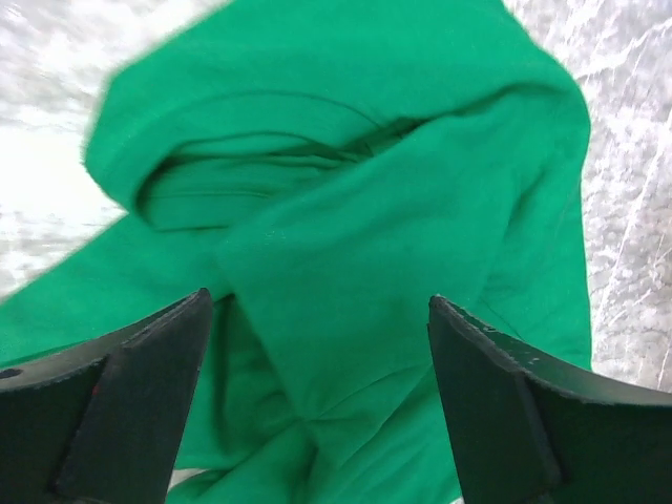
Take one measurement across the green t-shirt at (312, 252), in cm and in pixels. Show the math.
Physical size ≈ 29.2 cm
Edges: (77, 252), (583, 252)
Apparent size = 583 - 77 = 506 px
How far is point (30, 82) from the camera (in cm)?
18.3
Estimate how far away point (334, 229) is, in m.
0.181
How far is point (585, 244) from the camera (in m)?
0.279
